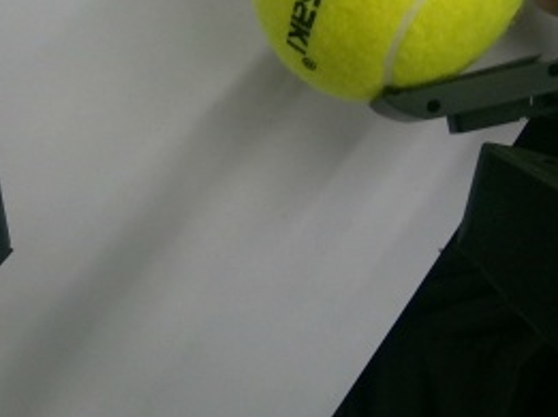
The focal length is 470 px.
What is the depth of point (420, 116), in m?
0.11
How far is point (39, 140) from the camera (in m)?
0.16
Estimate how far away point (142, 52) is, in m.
0.17
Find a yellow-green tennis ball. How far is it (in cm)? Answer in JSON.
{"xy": [388, 3], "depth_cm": 9.6}
